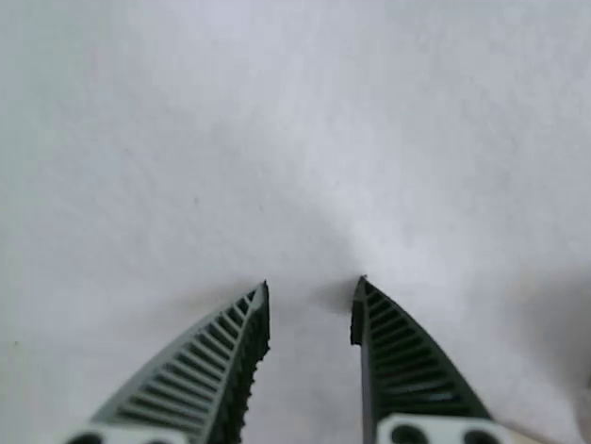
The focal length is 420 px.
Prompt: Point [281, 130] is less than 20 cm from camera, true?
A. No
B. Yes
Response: B

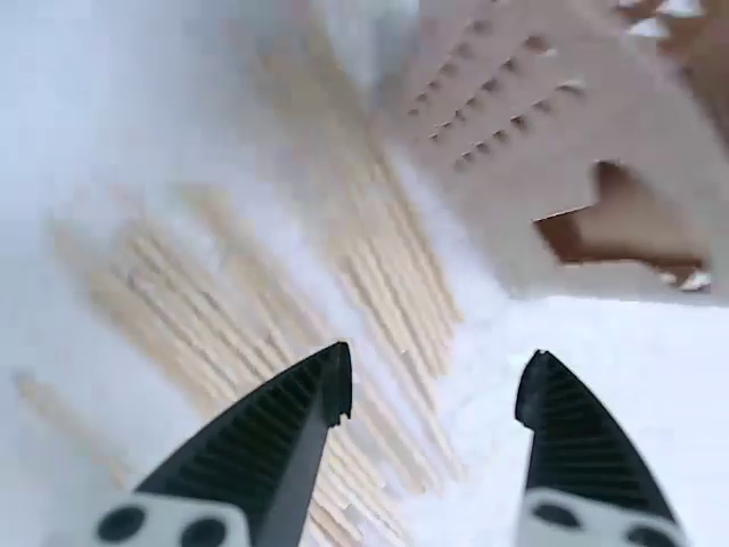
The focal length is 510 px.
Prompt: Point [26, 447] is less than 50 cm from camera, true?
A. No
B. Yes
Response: B

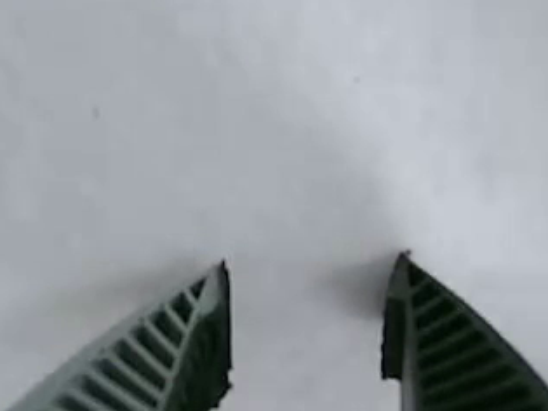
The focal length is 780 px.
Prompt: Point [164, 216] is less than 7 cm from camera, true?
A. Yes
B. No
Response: B

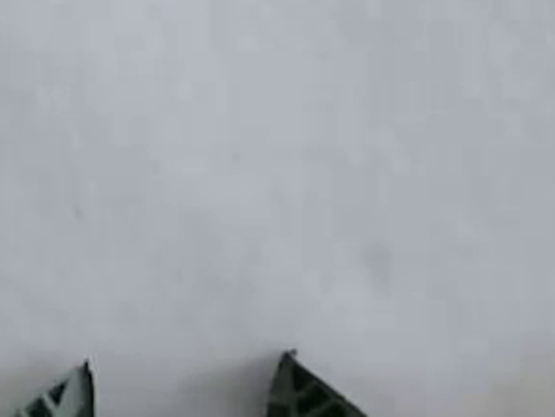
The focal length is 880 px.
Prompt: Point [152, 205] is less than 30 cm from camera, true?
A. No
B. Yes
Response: B

